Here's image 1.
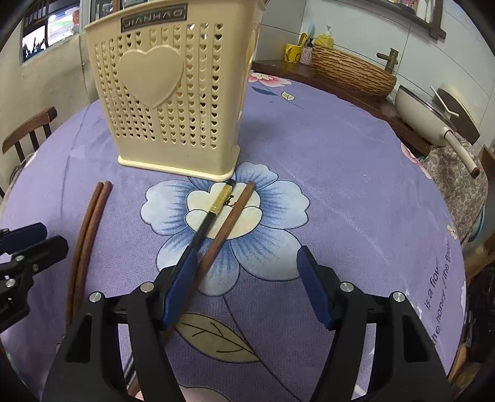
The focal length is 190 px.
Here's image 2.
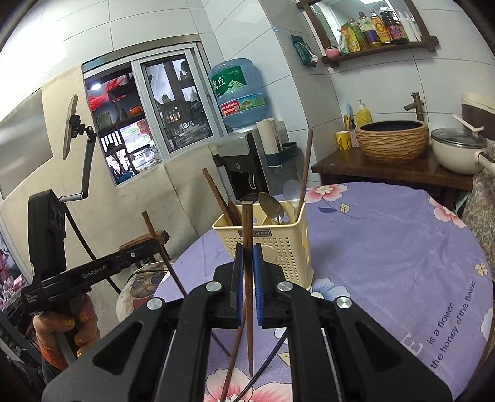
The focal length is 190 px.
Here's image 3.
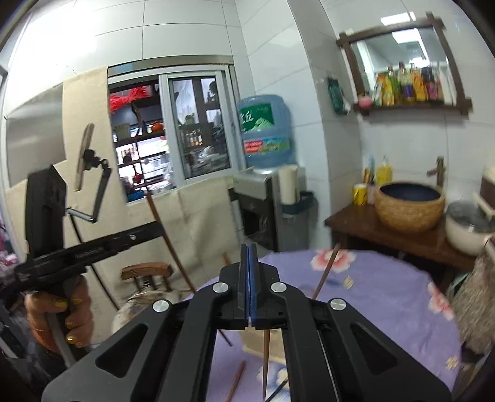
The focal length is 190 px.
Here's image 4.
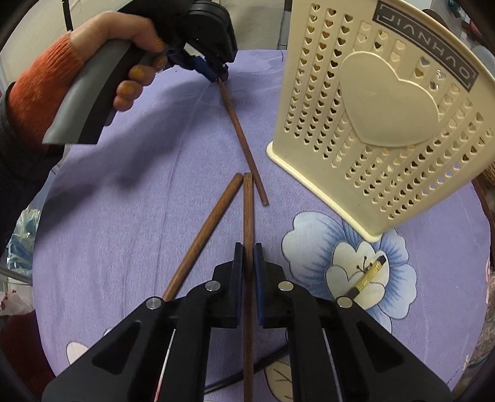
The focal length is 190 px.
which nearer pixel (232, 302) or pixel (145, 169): Pixel (232, 302).
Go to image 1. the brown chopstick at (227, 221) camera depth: 146 millimetres.
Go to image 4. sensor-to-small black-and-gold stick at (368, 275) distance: 124 millimetres.
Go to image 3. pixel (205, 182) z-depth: 1097 millimetres.
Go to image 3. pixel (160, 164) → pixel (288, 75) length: 923 millimetres.
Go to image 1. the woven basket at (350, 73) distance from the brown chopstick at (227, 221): 682 millimetres.
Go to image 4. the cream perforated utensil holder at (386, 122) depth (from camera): 73 millimetres.
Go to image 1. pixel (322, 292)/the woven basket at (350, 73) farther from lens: The woven basket at (350, 73).
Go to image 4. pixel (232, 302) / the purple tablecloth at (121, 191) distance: 135 millimetres.
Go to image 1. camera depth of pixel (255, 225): 150 millimetres.
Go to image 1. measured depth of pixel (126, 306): 64 millimetres.
